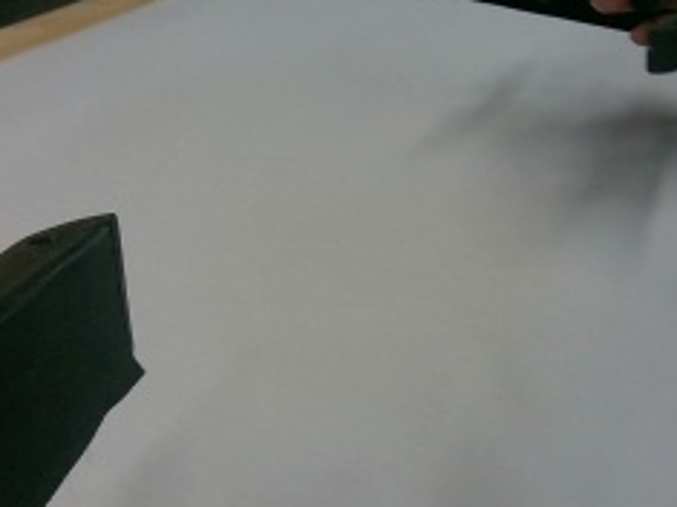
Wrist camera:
How much farther than the surface at [53, 223] is the surface at [370, 67] from the camera, in inches? 5.9 inches
I want to know how far the surface at [168, 116] is from the surface at [53, 223]. (in inches) 4.5 inches
does the camera sit more than 40 inches from the surface at [669, 76]
(yes/no) no
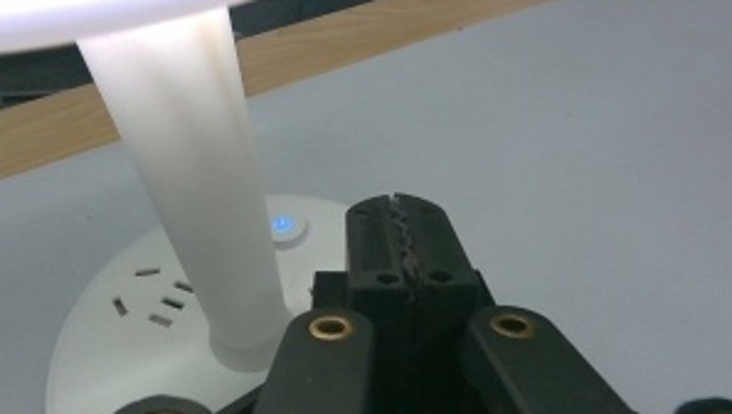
I want to know how far the surface at [257, 333] is from the surface at [43, 361]. (in inches) 3.7 inches
does the camera sit more than 10 inches from the surface at [60, 361]
(yes/no) no
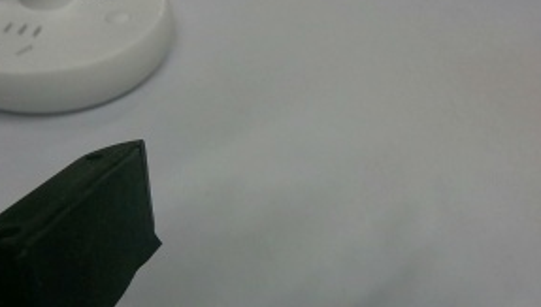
I want to know how far the surface at [121, 89] is from the surface at [229, 95]. (in inches) 2.1 inches
does the camera sit more than 9 inches from the surface at [459, 298]
(yes/no) no
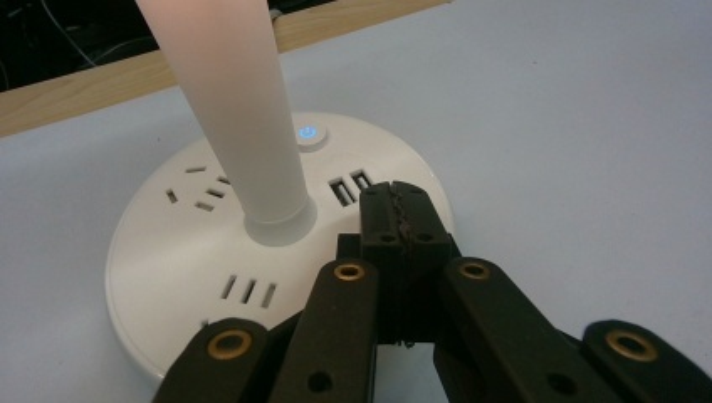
I want to know how far the surface at [304, 66] is from the surface at [175, 293]. (in inches) 6.7 inches
does the camera sit more than 20 inches from the surface at [19, 160]
(yes/no) no
